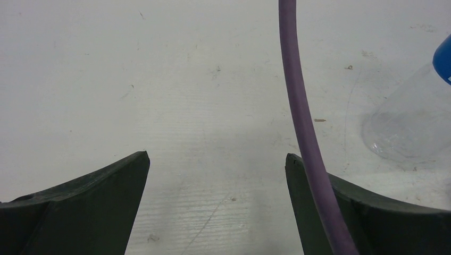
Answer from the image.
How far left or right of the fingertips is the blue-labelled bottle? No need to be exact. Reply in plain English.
Centering the tool tip on the blue-labelled bottle calls for a sideways translation of 6 in to the right.

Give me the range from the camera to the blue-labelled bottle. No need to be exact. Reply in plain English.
Measured from the camera, the blue-labelled bottle is 7 in away.

